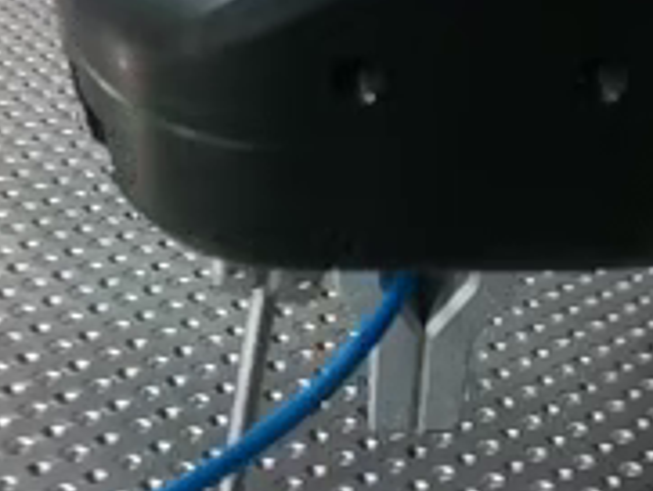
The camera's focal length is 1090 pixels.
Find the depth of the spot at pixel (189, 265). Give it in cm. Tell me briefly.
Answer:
51.3 cm, roughly.
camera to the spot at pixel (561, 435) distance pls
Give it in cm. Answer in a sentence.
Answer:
I'd say 45.4 cm.
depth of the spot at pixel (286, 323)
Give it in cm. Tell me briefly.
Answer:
48.9 cm.
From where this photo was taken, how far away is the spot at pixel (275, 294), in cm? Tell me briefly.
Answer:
Somewhere near 32.8 cm.
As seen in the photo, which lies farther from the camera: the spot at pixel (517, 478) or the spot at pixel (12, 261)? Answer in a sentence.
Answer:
The spot at pixel (12, 261) is deeper.
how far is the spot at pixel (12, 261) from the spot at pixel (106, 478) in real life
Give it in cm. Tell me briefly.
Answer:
About 14.2 cm.
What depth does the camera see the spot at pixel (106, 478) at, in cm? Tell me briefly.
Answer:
Approximately 39.0 cm.
